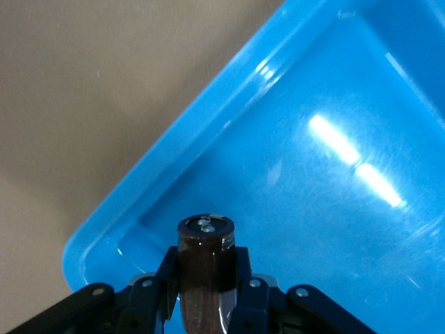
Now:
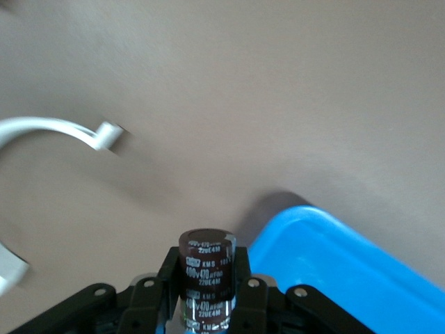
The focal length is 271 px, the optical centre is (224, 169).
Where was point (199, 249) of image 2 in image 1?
moved
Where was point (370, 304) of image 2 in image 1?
[434, 209]
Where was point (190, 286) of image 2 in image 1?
moved
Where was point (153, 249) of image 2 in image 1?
[88, 26]
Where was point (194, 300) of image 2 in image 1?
moved
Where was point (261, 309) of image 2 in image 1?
on the gripper
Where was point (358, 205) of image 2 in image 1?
out of view
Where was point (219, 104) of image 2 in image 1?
out of view
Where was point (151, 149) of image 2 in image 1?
out of view
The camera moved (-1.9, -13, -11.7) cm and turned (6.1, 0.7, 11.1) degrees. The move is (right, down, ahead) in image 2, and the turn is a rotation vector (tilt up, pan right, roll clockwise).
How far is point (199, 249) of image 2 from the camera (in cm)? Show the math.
In image 1: it moved, so can't triangulate
Depth by eye ≈ 12.9 cm
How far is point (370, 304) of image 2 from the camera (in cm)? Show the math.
In image 1: (434, 209)
Lens distortion: small
Corrected for the turn = (434, 209) rotated by (-6.1, -0.7, -11.1) degrees = (438, 197)
Shift in y = 197 - 304 = -107 px
Pixels from centre = 197 - 169 = 28 px
Depth = (focal length · move down - pixels from centre · move ahead) / shift = (271 · (-13) - 28 · (-11.7)) / (-107) = (-3523 - (-327.6)) / (-107) = -3195.4 / (-107) = 29.9 cm
